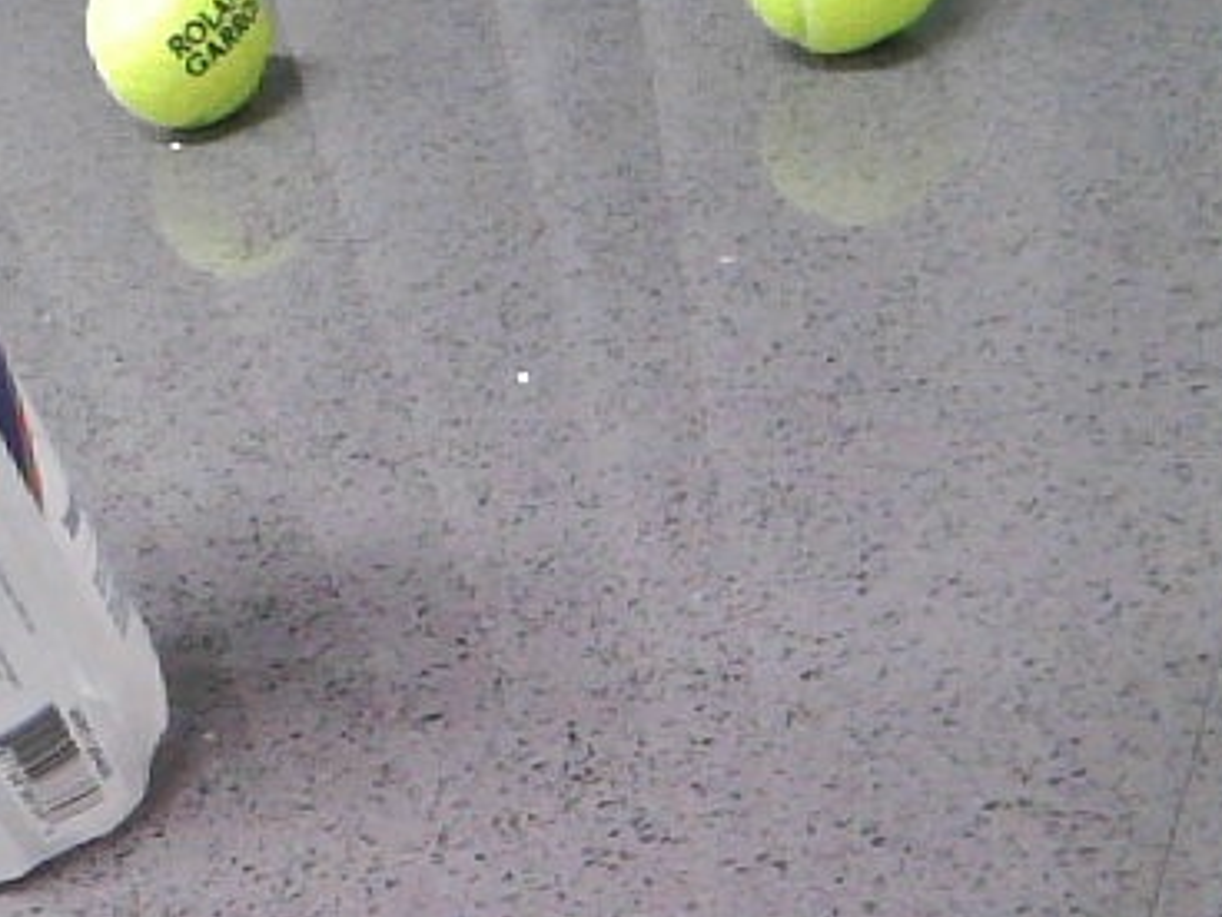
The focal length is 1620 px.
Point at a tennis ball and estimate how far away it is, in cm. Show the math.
Position in the image: (180, 24)
Opposite edges: (87, 33), (270, 33)
Size in pixels = 270 - 87 = 183 px
Real size ≈ 6.6 cm
Distance from the camera = focal length * real size / size in pixels = 1620 * 6.6 / 183 = 58.4 cm
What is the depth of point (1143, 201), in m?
0.422
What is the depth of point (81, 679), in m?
0.324
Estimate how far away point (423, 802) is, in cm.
33.5
